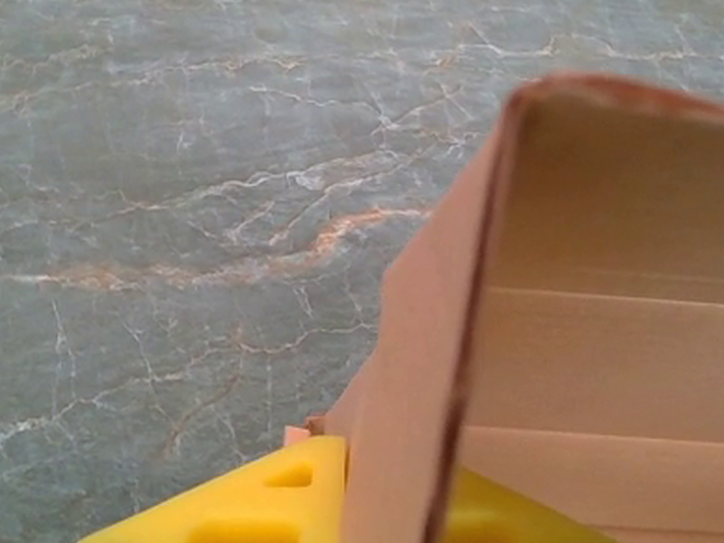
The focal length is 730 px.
Kindly provide the distance between the raised paper box near <683, 320> and point <67, 311>.
=> 17.3 cm
How far away from the viewer does point <73, 88> sit?
=> 27.7 cm
From where this photo was taken, how far away is the raised paper box near <683, 320>?
=> 10.2 cm
Please tell me whether point <187, 106> or point <67, 311> is farther from the camera.
=> point <187, 106>
How far off is point <293, 354> from whoever took this picture?
=> 21.7 cm
